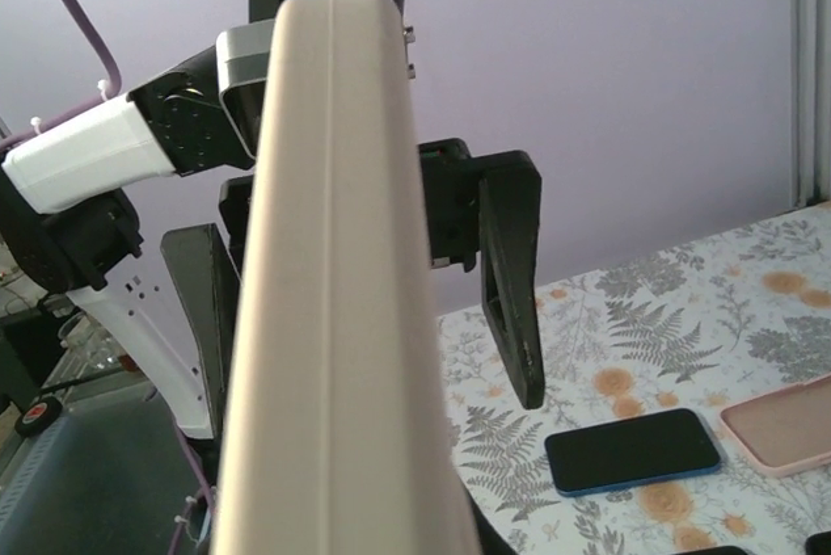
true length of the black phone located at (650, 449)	15 centimeters
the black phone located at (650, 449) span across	7 centimeters
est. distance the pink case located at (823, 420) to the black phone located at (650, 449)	15 centimeters
